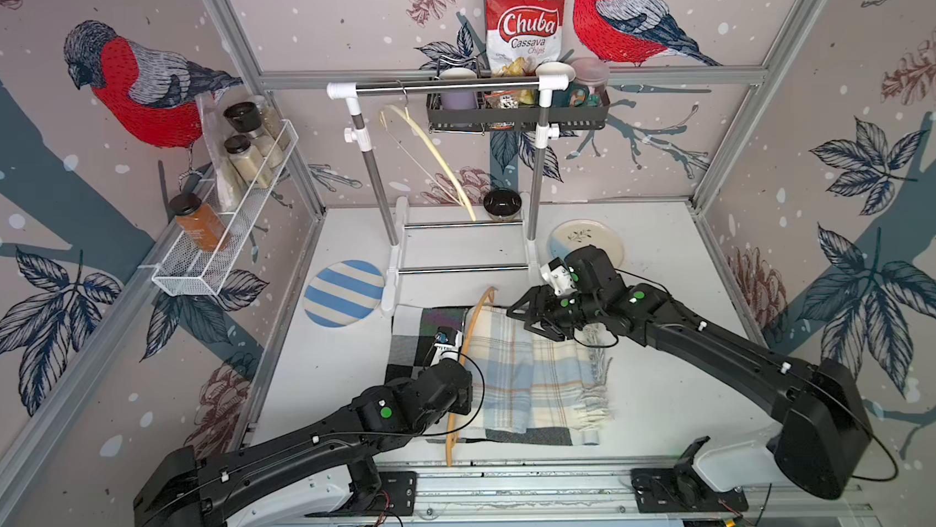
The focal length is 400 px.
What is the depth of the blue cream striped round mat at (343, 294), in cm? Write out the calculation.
Physical size ≈ 21.4 cm
Edge pixels: (301, 294), (385, 294)
Size in pixels = 385 - 301 = 84 px
Distance from the camera = focal length · physical size / size in pixels = 400 · 21.4 / 84 = 101.9 cm
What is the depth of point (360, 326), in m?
0.97
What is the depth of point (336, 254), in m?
1.11
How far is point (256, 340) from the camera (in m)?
0.96
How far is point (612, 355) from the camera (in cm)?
91.8
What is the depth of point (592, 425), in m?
0.79
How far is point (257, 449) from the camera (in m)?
0.47
